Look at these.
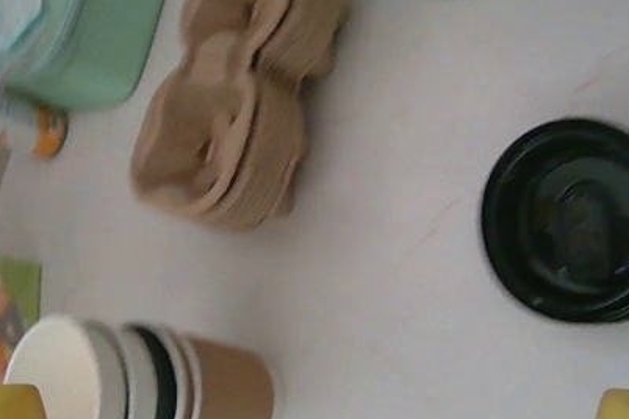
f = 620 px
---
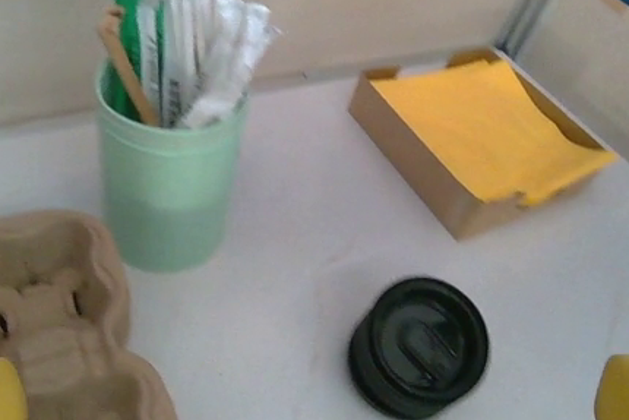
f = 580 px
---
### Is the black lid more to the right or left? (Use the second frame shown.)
right

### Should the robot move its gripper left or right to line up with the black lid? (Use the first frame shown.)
right

